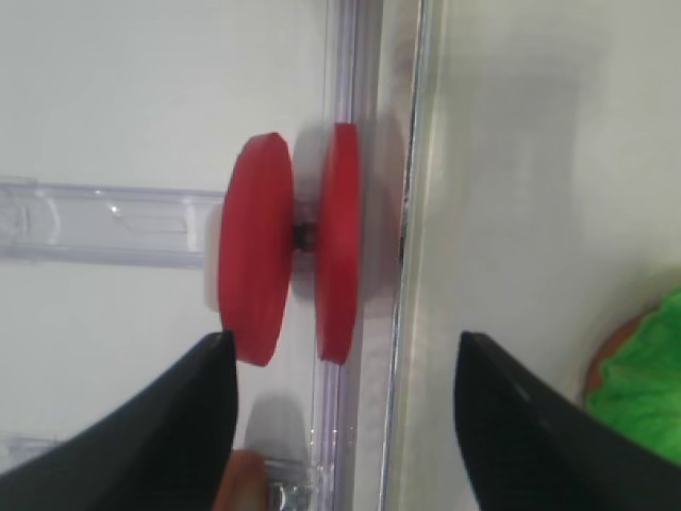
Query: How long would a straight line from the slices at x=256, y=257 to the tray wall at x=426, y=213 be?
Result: About 0.094 meters.
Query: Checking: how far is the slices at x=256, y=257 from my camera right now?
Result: About 0.154 meters.
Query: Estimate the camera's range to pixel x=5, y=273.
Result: About 0.246 meters.
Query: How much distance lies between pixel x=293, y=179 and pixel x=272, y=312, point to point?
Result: About 0.060 meters.
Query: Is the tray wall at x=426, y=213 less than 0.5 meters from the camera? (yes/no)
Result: Yes.
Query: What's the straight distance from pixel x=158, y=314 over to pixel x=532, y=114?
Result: About 0.187 meters.
